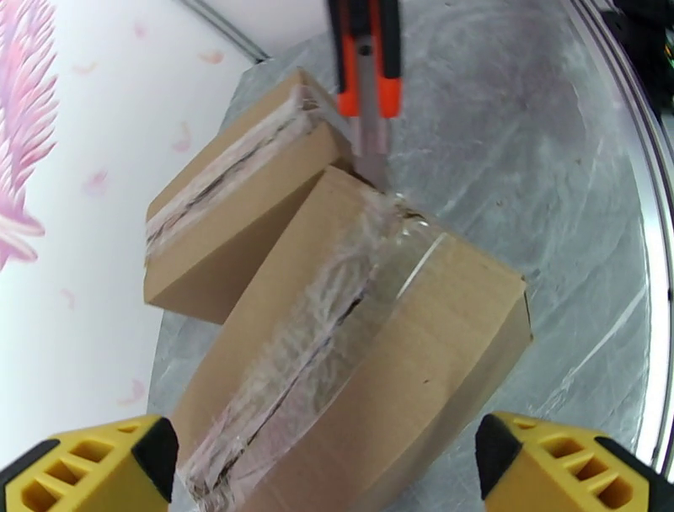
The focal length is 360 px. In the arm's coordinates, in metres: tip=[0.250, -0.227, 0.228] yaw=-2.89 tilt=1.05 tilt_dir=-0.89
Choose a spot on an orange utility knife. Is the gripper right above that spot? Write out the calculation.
Orange utility knife: at (366, 60)
Spot straight below the gripper: (412, 427)
Error right in the image ≈ 0.019 m (measured in the arm's xy plane; from this camera angle, the point appears left of the landing spot)
Error up in the image ≈ 0.151 m
Image right, in the arm's axes = (cos(yaw), sin(yaw)) = (cos(-2.89), sin(-2.89)) = (-0.969, -0.249)
Image up, in the arm's axes = (-sin(yaw), cos(yaw)) = (0.249, -0.969)
Move = error right * image right + error up * image up = 0.019 * (-0.969, -0.249) + 0.151 * (0.249, -0.969) = (0.019, -0.151) m
Goal = tip + move = (0.250, -0.227) + (0.019, -0.151) = (0.269, -0.378) m
Length of the move = sqrt(0.019^2 + (-0.151)^2) = 0.152 m
Lined up (within 0.02 m)? 0.152 >= 0.02, so no
